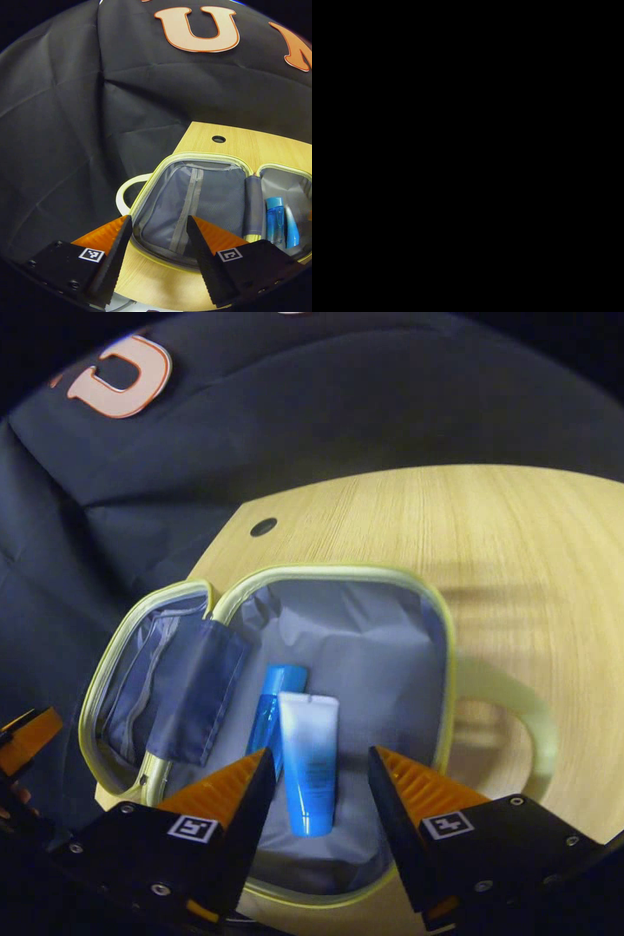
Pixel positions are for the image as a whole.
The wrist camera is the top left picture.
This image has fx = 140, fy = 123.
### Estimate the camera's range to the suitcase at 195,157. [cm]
It's roughly 35.7 centimetres from the lens.

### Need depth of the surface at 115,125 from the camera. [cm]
About 68.0 centimetres from the camera.

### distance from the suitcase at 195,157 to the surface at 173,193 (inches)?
roughly 4.9 inches

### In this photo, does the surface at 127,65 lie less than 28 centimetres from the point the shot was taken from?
No.

